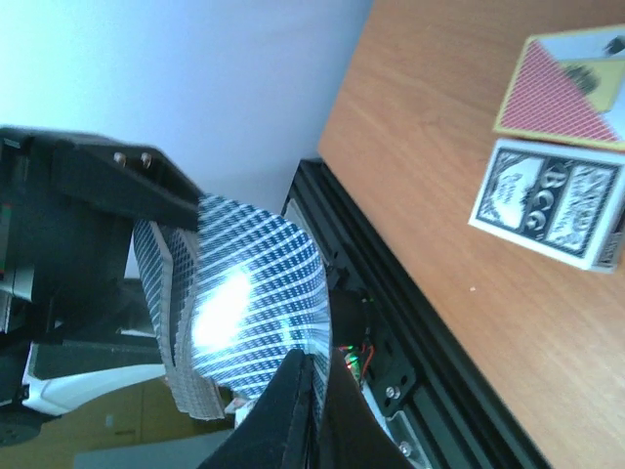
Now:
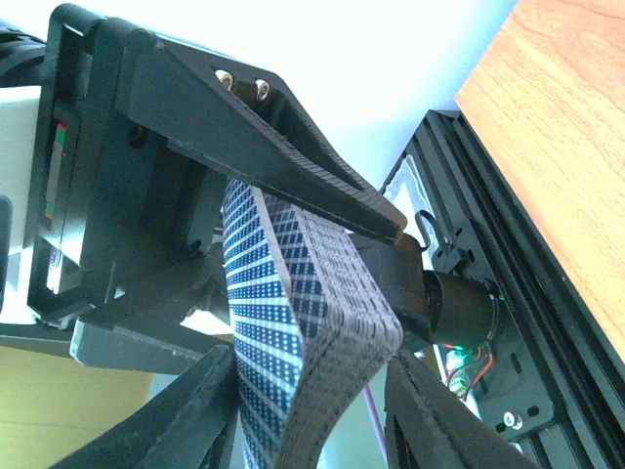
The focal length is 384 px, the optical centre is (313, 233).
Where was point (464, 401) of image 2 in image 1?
[362, 391]
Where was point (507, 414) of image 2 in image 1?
[388, 389]
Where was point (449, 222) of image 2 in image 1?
[329, 248]
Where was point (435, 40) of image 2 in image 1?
[292, 105]
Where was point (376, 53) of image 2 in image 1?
[246, 120]
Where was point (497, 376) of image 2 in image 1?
[378, 362]
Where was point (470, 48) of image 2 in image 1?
[321, 108]
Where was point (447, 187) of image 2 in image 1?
[323, 220]
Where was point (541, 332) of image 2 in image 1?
[401, 319]
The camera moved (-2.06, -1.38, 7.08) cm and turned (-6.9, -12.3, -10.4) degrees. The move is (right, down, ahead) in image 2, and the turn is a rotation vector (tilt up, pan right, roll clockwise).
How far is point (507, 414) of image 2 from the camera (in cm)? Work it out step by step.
Same point in image 1: (388, 389)
Lens distortion: small
Without the rotation = (388, 389) rotated by (6.9, 12.3, 10.4) degrees = (446, 363)
Parallax in x = 446 − 507 = -61 px
Pixels from centre = 446 − 313 = 133 px
Depth = (focal length × move right − pixels from centre × move ahead) ÷ parallax = (384 × (-2.06) − 133 × 7.08) ÷ (-61) = (-791.04 − 941.64) ÷ (-61) = -1732.68 ÷ (-61) = 28.4 cm
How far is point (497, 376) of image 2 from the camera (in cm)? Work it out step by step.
Same point in image 1: (378, 362)
Lens distortion: small
Without the rotation = (378, 362) rotated by (6.9, 12.3, 10.4) degrees = (442, 335)
Parallax in x = 442 − 497 = -55 px
Pixels from centre = 442 − 313 = 129 px
Depth = (focal length × move right − pixels from centre × move ahead) ÷ parallax = (384 × (-2.06) − 129 × 7.08) ÷ (-55) = (-791.04 − 913.32) ÷ (-55) = -1704.36 ÷ (-55) = 31.0 cm
